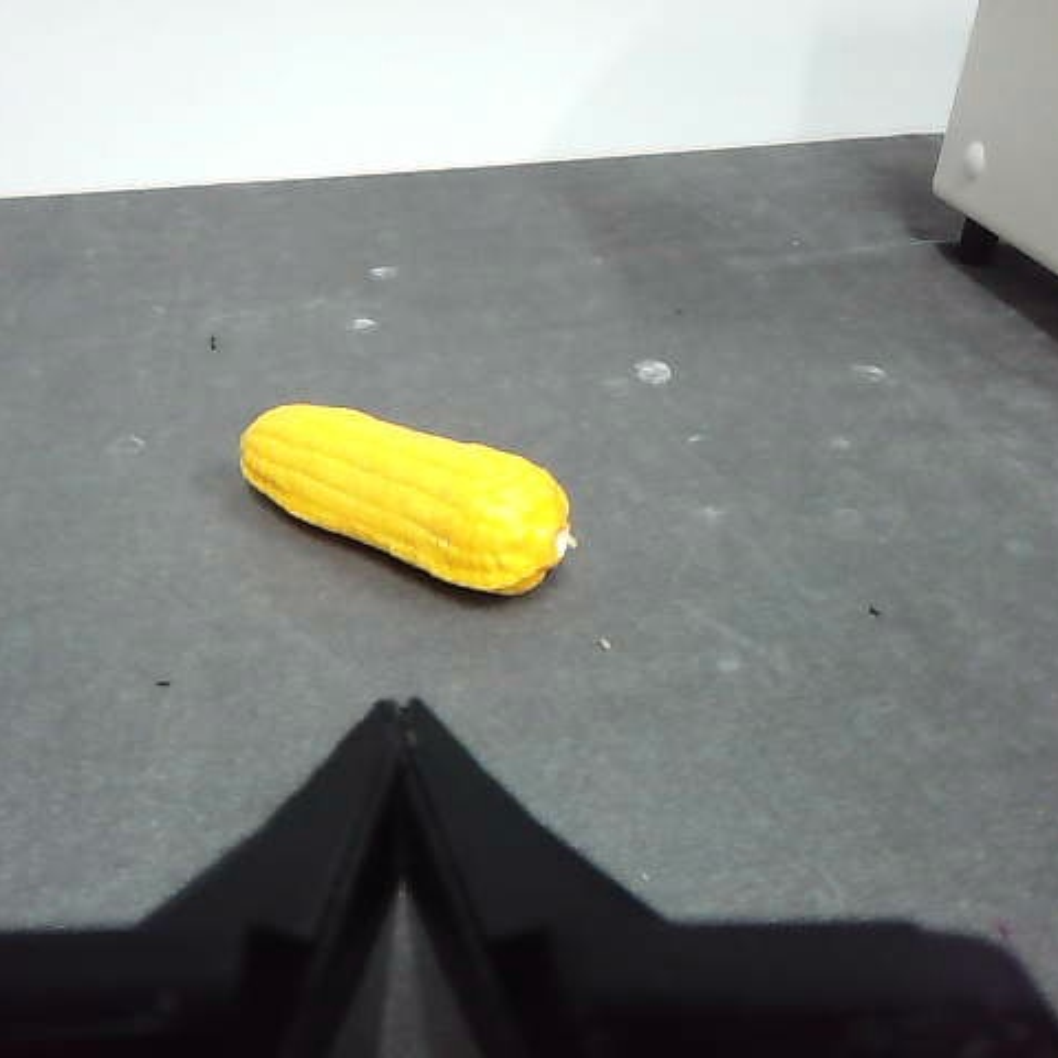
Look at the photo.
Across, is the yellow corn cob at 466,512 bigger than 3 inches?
Nope.
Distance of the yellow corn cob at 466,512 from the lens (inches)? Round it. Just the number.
12
